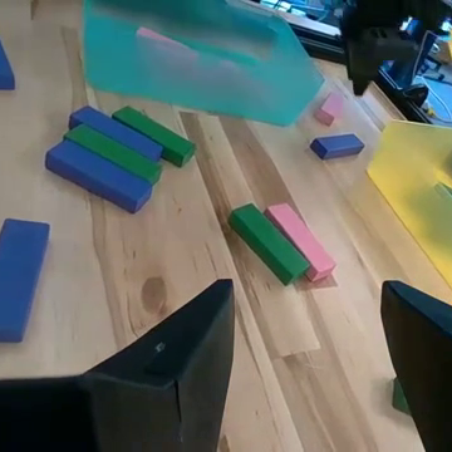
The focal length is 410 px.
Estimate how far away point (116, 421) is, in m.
0.041
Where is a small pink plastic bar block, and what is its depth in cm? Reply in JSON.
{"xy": [279, 212], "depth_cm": 35.7}
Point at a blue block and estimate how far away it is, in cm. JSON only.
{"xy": [3, 303], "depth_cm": 21.3}
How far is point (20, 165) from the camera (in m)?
0.297
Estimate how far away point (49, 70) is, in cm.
38.7
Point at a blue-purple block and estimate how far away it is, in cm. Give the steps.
Pixel: (73, 162)
Endpoints: (51, 151), (145, 200)
Size in pixels = √((145 - 51)² + (200 - 151)²) = 106 px
Real size ≈ 7.7 cm
Depth = focal length · real size / size in pixels = 410 · 7.7 / 106 = 29.8 cm
